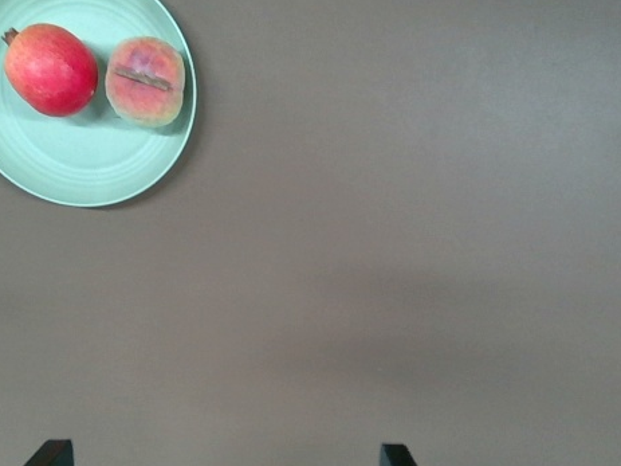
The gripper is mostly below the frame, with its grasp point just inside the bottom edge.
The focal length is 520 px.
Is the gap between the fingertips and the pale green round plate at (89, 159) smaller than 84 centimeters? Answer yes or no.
yes
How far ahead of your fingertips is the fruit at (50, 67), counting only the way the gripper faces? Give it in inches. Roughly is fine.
12 inches
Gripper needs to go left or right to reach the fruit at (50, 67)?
left
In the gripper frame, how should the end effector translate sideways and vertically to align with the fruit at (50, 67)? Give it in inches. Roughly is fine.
7 inches to the left; 8 inches up
